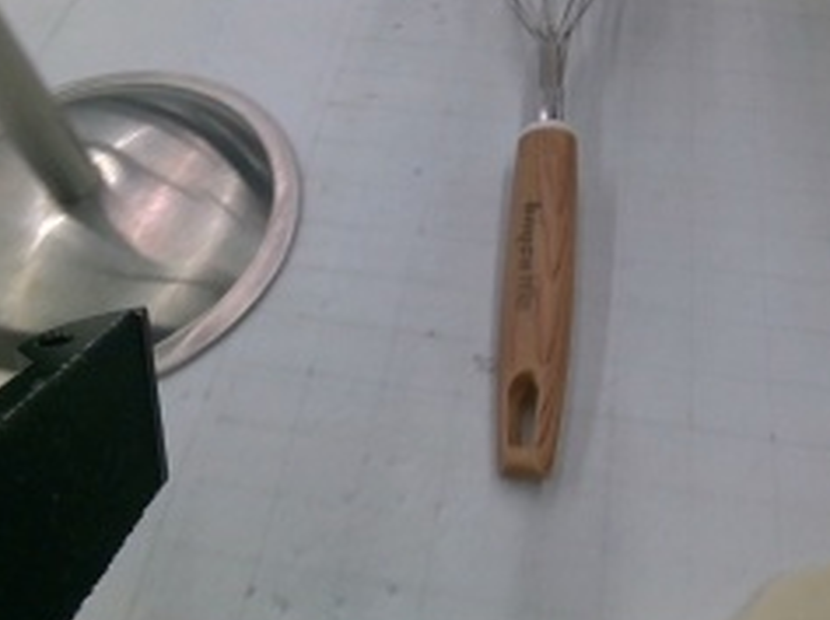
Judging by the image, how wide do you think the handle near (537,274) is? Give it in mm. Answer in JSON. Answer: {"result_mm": 21}
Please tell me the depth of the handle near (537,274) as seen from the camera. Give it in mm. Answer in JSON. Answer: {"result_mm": 235}
